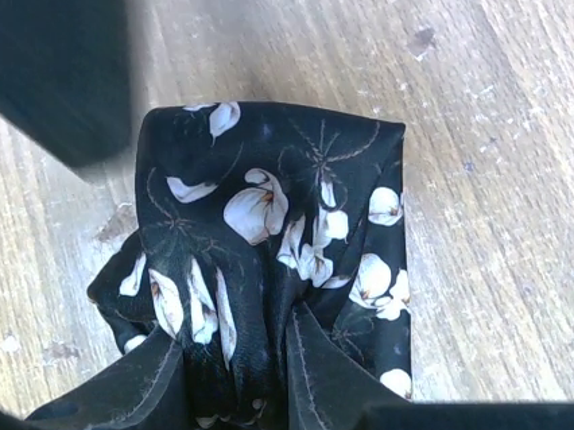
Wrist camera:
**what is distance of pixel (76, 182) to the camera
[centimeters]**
17.3 cm

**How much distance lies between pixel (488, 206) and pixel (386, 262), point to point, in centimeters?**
4.2 cm

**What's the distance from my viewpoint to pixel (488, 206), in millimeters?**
165 mm

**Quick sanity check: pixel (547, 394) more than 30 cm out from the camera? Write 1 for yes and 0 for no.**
0

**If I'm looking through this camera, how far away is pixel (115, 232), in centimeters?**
16.9 cm

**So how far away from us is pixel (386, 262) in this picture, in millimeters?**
147 mm

